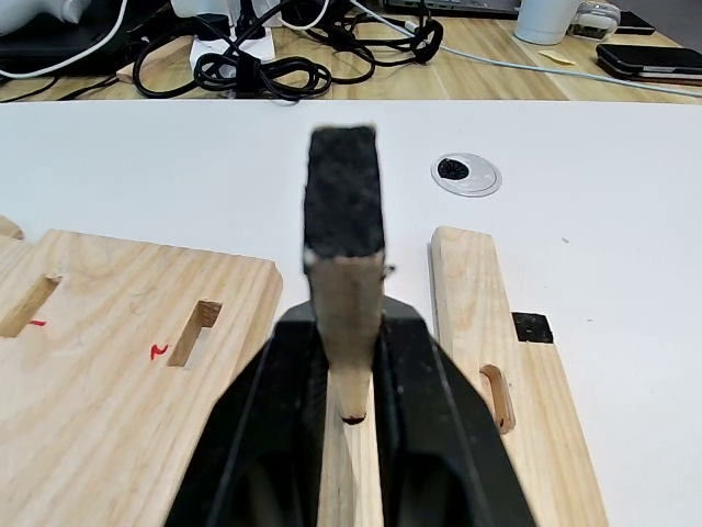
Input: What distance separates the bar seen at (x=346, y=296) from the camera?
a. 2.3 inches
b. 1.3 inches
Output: a
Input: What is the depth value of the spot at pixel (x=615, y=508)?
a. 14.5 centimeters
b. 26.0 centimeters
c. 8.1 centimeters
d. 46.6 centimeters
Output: a
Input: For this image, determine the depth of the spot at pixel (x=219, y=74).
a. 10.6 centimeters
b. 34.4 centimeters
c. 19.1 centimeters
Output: b
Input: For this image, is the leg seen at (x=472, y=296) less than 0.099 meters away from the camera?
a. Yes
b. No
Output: b
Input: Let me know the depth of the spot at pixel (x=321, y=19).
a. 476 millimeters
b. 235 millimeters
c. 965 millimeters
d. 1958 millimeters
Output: a
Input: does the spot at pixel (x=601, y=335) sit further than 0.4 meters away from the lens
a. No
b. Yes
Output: a
